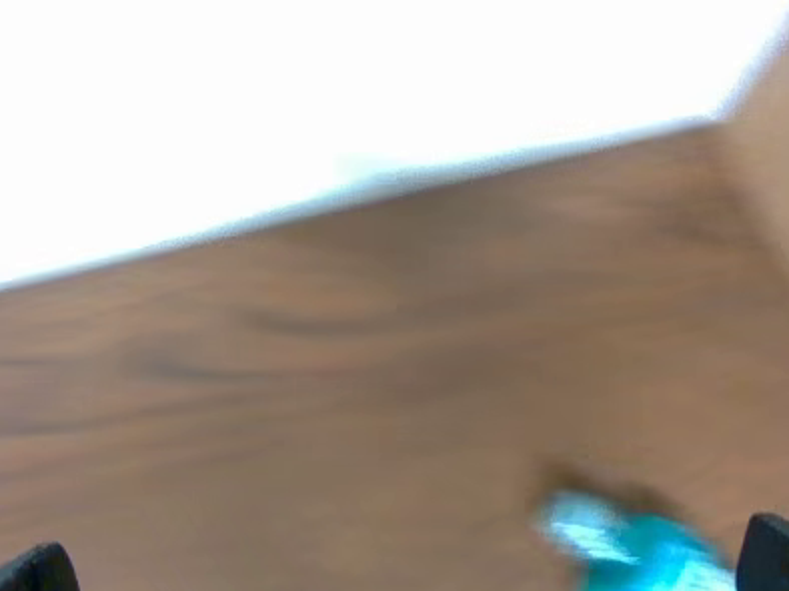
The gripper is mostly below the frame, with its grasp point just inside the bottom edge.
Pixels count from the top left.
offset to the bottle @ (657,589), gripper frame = right 14.7 cm, then down 20.1 cm, then forward 20.2 cm
